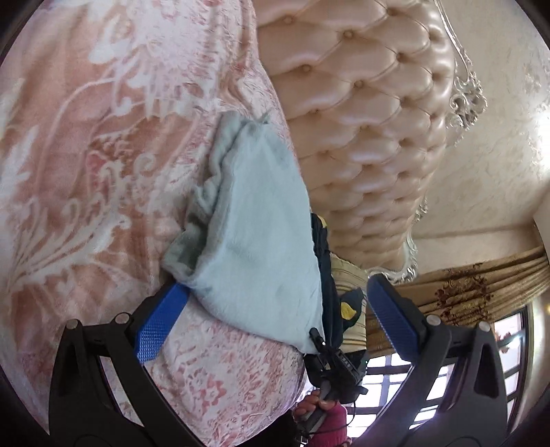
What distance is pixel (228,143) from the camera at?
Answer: 16.8 cm
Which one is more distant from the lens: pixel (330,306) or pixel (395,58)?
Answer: Pixel (330,306)
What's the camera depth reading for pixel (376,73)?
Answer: 42.9 cm
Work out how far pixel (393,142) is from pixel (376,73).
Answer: 24.7 cm
